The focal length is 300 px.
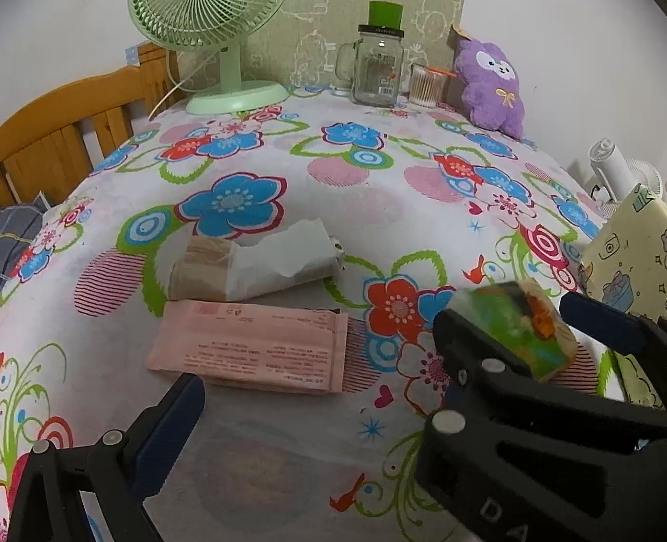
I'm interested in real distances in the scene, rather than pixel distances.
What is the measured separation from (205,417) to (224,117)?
0.39 meters

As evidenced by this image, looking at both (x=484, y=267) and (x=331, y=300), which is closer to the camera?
(x=331, y=300)

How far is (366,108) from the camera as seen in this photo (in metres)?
0.41

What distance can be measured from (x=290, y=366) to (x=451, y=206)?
0.18m

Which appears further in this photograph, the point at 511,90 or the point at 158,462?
the point at 511,90

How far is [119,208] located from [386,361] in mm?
239

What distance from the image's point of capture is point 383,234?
190 millimetres

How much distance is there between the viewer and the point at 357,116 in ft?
1.21

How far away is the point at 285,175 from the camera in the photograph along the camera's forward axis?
9.27 inches

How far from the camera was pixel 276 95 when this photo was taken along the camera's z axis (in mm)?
408

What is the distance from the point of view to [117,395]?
102 millimetres

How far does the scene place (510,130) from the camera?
16.71 inches

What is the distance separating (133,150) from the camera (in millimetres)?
288

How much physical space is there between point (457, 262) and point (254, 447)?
0.16 metres

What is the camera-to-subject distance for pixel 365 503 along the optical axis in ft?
0.28

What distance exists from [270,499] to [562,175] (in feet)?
1.78

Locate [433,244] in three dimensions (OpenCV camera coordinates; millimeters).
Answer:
(66, -18, 188)

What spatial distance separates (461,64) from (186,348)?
0.60 m

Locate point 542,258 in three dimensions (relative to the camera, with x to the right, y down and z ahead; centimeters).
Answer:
(16.7, -1.3, 19.3)

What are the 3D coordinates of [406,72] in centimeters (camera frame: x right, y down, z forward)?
(15.0, -40.5, 48.7)

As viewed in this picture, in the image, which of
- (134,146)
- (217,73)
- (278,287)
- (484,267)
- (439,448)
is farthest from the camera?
(217,73)

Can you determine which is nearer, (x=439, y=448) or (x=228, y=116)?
(x=439, y=448)

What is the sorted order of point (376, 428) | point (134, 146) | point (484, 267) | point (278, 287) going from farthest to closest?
1. point (134, 146)
2. point (484, 267)
3. point (278, 287)
4. point (376, 428)
